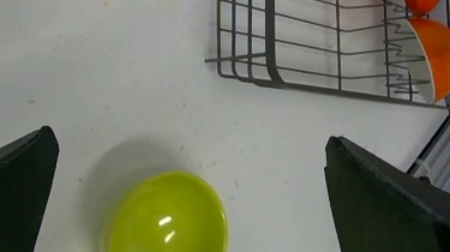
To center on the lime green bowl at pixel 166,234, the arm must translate left.
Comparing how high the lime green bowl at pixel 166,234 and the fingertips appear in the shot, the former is lower.
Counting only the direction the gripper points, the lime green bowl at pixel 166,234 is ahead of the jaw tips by 0.080 m.
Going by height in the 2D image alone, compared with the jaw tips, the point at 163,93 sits higher.
